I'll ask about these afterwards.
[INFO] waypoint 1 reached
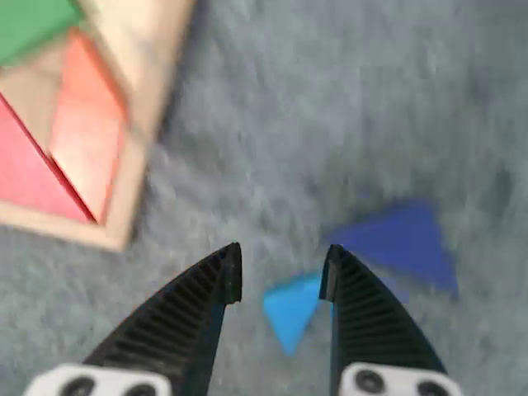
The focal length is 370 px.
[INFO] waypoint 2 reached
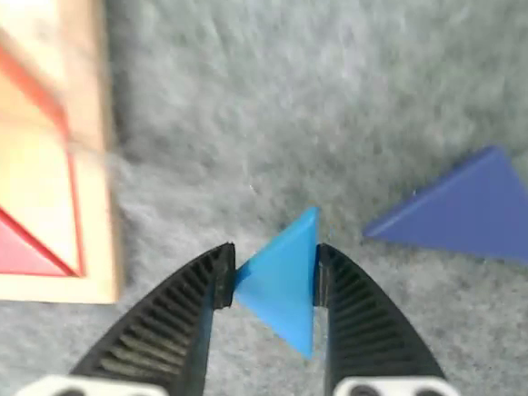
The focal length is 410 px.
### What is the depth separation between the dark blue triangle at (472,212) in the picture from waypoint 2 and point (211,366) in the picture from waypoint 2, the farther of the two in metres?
Just about 0.033 metres.

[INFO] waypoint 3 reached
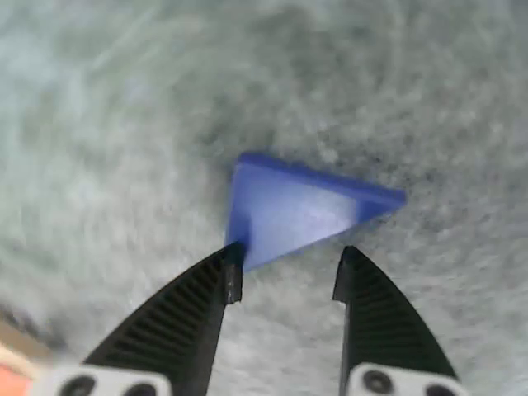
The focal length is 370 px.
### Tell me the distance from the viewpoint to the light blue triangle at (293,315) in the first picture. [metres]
Roughly 0.174 metres.

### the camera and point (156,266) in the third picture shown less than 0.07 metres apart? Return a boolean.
false

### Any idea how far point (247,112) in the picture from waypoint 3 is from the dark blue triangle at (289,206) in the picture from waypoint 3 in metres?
Estimated: 0.030 metres.

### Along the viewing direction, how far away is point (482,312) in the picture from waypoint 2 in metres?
Roughly 0.150 metres.

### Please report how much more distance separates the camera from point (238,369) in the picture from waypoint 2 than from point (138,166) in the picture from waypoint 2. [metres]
It's 0.025 metres farther away.

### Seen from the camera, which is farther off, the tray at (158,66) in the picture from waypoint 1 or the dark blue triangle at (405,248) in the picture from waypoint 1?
The dark blue triangle, I'd say.

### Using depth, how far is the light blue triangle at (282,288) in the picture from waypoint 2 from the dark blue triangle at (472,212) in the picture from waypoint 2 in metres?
Roughly 0.063 metres in a straight line.

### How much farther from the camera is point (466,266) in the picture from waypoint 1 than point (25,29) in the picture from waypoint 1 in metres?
0.045 metres, approximately.

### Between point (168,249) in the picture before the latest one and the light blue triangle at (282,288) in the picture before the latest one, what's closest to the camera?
Going with the light blue triangle at (282,288) in the picture before the latest one.

